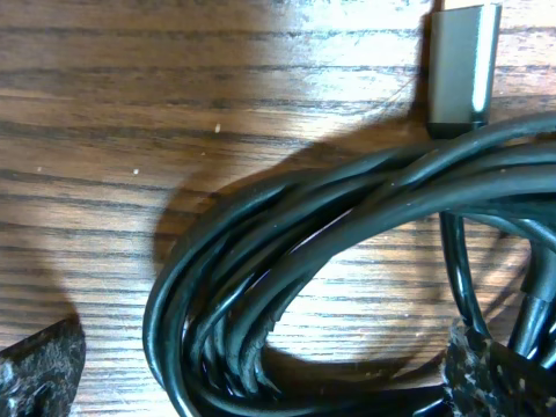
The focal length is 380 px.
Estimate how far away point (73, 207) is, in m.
0.080
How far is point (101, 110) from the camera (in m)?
0.073
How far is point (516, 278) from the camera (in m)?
0.105
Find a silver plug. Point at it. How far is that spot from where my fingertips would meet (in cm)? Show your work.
Where the fingertips would meet: pixel (265, 342), depth: about 9.5 cm
Silver plug: pixel (462, 64), depth: about 7.0 cm
Ahead = object depth - fingertip depth = 7.0 - 9.5 = -2.5 cm
Right of the fingertips: about 3.7 cm
Down from the fingertips: about -6.1 cm
Total distance = sqrt(ahead^2 + right^2 + down^2) = sqrt((-2.5)^2 + 3.7^2 + (-6.1)^2) = 7.6 cm
